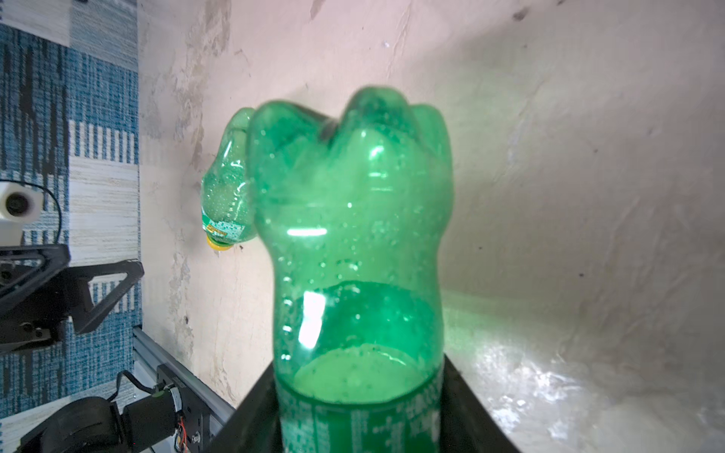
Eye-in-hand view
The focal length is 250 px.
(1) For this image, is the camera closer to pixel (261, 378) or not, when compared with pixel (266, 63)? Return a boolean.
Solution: True
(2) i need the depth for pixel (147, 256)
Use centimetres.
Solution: 52.8
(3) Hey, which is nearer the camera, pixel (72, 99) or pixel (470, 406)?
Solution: pixel (470, 406)
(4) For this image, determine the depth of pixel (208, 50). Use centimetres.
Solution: 33.6
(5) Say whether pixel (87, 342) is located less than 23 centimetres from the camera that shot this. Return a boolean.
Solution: False
